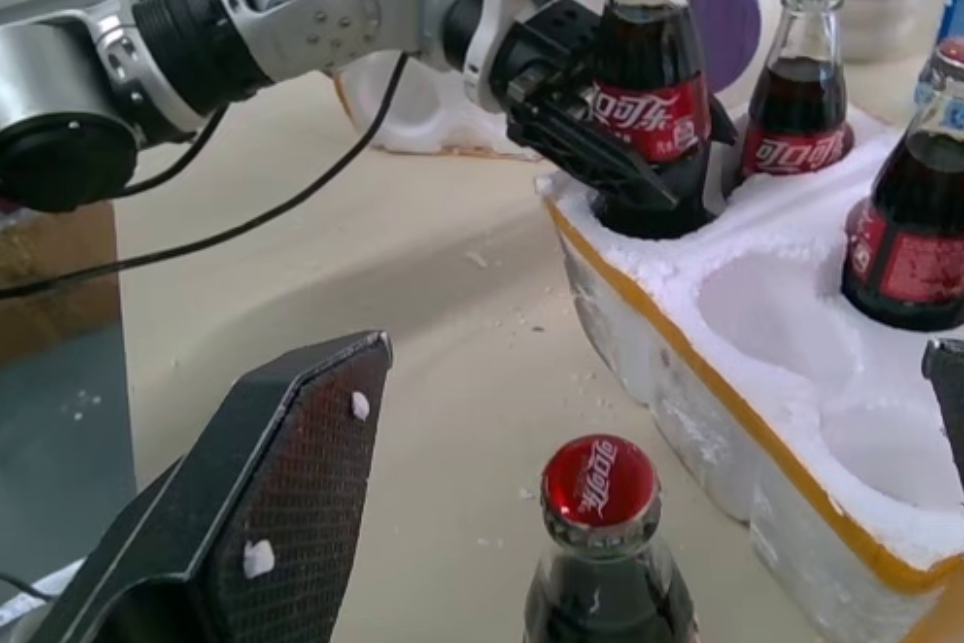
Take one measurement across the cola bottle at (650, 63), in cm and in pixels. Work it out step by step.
Physical span ~ 4.5 cm
Endpoints: (593, 63), (700, 63)
Span in pixels = 700 - 593 = 107 px
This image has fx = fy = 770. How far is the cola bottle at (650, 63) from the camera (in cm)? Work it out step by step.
Distance from the camera = focal length * physical span / span in pixels = 770 * 4.5 / 107 = 32.4 cm
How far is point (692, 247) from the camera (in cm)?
34.5
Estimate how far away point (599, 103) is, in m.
0.329
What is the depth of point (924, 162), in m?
0.294
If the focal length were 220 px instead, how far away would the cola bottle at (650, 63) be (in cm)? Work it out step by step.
Distance from the camera = focal length * physical span / span in pixels = 220 * 4.5 / 107 = 9.3 cm
